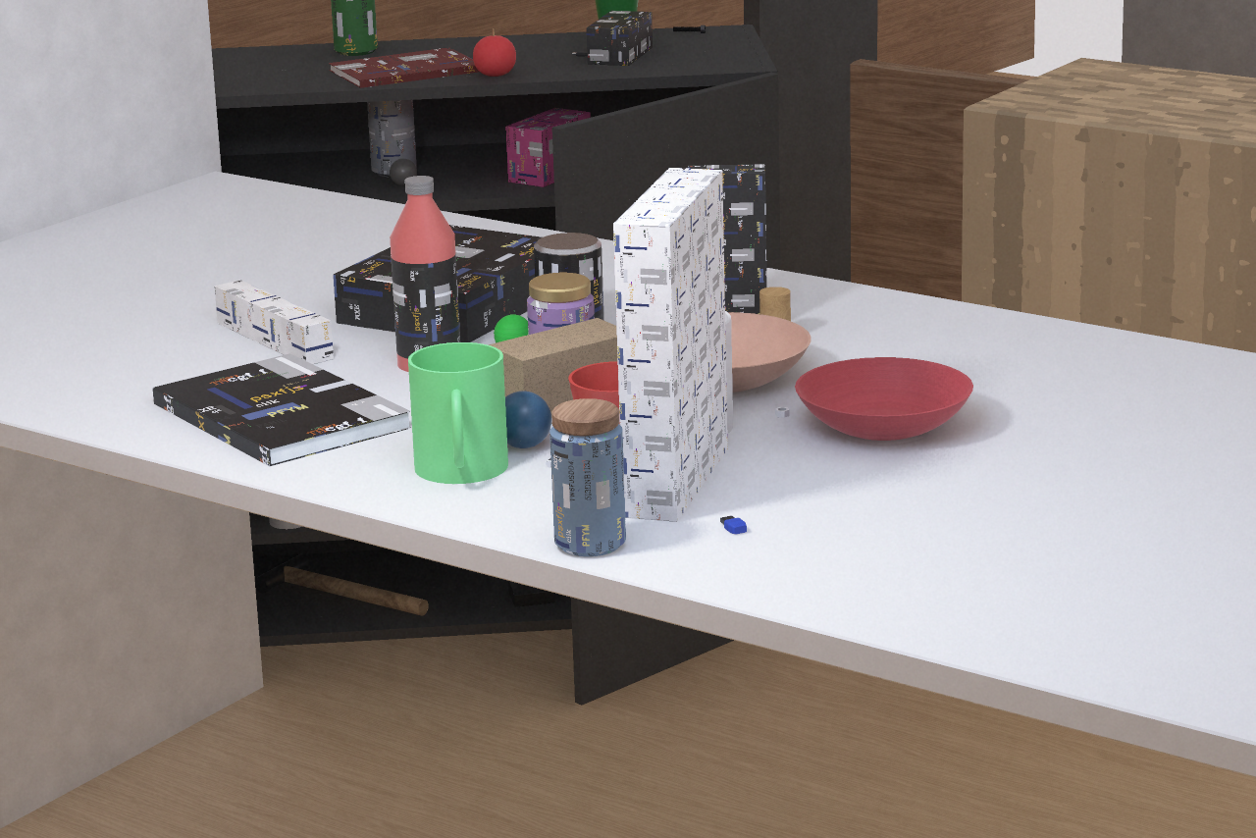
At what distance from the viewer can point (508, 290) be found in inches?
124.85

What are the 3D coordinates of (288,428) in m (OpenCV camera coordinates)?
(-0.338, 0.009, 2.821)

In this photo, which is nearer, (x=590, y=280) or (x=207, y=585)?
(x=590, y=280)

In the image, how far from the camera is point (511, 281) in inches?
124.95

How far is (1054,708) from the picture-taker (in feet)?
7.39

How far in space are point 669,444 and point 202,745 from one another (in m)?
1.56

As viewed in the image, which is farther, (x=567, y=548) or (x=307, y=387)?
(x=307, y=387)

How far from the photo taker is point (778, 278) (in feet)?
10.85

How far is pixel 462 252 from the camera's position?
127.45 inches

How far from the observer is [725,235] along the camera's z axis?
3.08 metres

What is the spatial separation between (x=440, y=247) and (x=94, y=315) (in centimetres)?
49.7

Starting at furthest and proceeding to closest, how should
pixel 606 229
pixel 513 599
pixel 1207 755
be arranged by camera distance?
pixel 513 599
pixel 606 229
pixel 1207 755

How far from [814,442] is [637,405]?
0.28 meters

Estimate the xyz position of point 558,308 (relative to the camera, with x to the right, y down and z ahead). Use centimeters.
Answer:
(-7.2, -11.5, 296.2)

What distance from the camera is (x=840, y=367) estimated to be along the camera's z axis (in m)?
2.88

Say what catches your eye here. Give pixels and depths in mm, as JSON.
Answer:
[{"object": "box", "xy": [274, 322], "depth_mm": 3094}, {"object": "bottle", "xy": [423, 274], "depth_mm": 2984}]

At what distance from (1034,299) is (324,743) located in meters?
1.16

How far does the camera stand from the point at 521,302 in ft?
10.50
